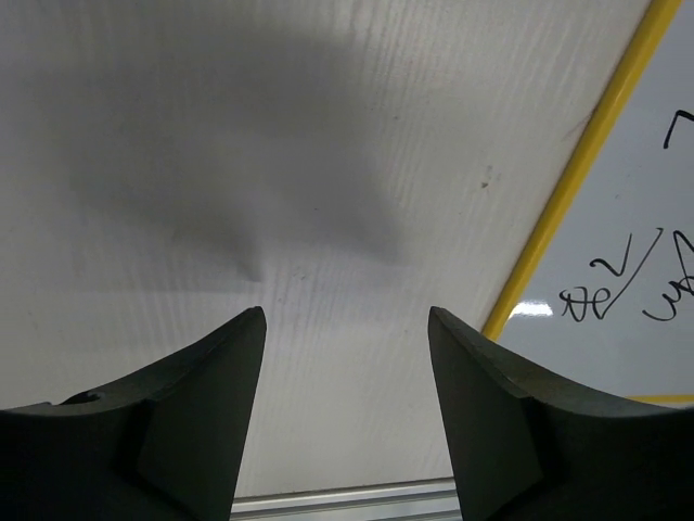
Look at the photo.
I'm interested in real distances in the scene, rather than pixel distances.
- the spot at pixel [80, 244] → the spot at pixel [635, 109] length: 19.4 centimeters
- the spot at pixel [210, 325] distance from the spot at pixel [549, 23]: 15.4 centimeters
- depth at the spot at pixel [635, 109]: 14.7 centimeters
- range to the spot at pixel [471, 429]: 10.1 centimeters
